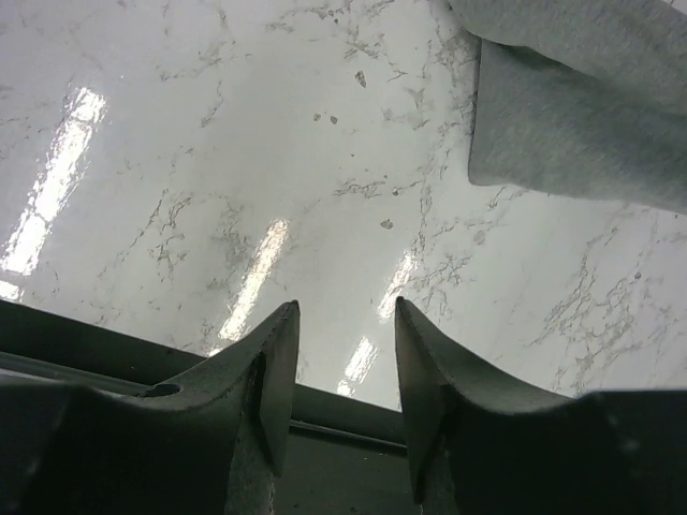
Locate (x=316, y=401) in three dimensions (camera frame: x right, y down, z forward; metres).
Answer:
(-0.027, 0.114, 0.335)

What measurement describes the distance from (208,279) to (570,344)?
0.384 meters

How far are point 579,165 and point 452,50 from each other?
141 mm

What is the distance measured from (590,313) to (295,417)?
1.097 ft

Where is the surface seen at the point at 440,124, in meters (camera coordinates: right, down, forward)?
(0.069, -0.102, 0.318)

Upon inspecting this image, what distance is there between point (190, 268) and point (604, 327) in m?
0.445

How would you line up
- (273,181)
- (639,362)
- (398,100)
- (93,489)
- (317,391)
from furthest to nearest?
(639,362) > (317,391) > (398,100) > (273,181) > (93,489)

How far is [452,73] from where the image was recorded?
31.1 cm

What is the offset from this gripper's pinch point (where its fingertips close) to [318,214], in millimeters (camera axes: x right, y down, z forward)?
(-20, -50, 146)

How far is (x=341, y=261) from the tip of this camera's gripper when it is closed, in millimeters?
163

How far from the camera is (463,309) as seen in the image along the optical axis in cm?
37.4

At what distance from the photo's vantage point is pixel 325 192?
293 mm

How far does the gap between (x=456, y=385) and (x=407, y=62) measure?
27.1 cm

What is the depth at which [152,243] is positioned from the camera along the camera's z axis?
0.836ft

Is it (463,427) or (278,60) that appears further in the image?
(278,60)

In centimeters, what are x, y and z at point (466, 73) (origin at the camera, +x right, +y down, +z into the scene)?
(8.8, -14.0, 31.6)

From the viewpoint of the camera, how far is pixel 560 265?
414mm

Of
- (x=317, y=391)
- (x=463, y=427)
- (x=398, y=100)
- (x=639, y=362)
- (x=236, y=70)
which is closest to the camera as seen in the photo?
(x=463, y=427)

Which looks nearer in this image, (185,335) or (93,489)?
(93,489)

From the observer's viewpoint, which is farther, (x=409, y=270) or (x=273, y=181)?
(x=409, y=270)

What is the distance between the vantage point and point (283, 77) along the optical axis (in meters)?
0.262

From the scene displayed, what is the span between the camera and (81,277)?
9.57 inches

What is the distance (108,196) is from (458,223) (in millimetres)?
253

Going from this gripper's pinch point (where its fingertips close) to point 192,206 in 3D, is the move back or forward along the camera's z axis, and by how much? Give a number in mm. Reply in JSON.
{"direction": "forward", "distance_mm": 110}

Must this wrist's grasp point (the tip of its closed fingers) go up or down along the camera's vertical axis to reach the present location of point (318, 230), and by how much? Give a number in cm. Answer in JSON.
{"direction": "up", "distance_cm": 3.9}

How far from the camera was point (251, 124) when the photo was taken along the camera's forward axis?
0.262m

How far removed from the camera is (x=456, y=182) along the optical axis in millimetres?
337
